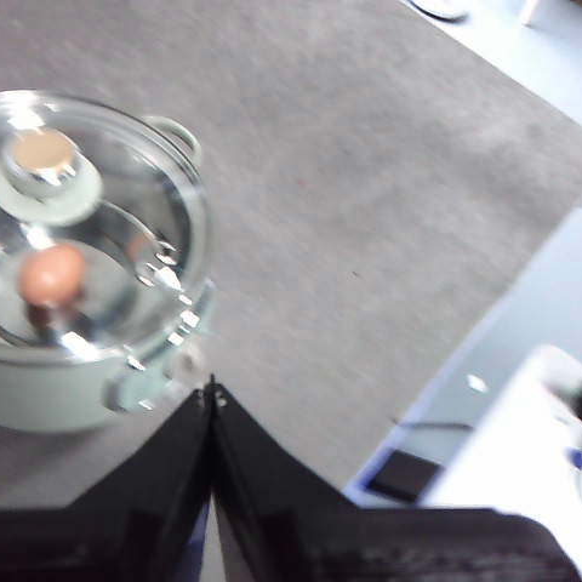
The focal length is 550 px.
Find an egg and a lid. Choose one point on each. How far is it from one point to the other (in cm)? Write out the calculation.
Egg: pixel (51, 273), depth: about 41.8 cm
Lid: pixel (35, 223), depth: about 36.7 cm
Difference in the image plane: about 3.2 cm
Depth difference = 41.8 - 36.7 = 5.1 cm
Total distance = sqrt(difference in the image plane^2 + depth difference^2) = sqrt(3.2^2 + 5.1^2) = 6.0 cm
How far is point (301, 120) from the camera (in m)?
0.720
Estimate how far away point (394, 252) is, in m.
0.629
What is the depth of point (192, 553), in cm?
10.6
